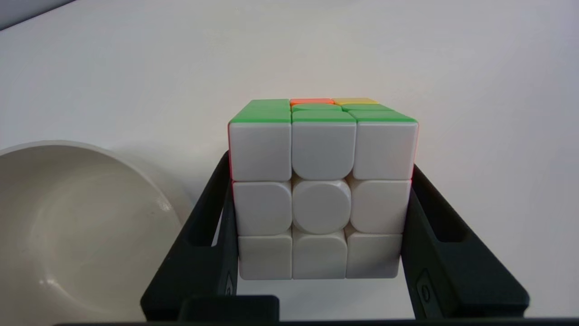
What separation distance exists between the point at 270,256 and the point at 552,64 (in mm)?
248

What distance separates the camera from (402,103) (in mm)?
203

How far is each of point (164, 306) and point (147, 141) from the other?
15.1 centimetres

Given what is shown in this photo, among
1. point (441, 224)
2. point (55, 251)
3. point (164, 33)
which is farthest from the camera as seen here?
point (164, 33)

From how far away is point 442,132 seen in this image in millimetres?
204

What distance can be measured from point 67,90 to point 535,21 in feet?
1.082

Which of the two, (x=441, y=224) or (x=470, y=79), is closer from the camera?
(x=441, y=224)

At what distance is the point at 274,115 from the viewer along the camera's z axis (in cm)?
10.0

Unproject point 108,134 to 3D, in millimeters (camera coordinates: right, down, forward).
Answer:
(-121, -21, 189)

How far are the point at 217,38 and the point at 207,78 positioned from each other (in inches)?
1.11

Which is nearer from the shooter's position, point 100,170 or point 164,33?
point 100,170

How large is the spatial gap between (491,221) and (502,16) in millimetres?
148

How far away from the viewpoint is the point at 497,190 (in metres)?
0.206

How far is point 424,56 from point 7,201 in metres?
0.266

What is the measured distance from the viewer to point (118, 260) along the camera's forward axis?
0.573 feet

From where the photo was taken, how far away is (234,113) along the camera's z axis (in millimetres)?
195

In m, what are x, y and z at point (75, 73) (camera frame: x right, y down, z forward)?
(-0.143, -0.061, 0.189)

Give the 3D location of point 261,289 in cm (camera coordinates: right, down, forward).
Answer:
(-2.1, 8.1, 19.2)

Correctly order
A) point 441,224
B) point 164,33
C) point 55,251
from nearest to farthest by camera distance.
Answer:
1. point 441,224
2. point 55,251
3. point 164,33

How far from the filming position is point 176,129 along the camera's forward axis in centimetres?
19.2

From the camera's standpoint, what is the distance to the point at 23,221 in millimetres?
162

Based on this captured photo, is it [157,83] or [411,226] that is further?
[157,83]

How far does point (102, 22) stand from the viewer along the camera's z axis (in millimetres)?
191
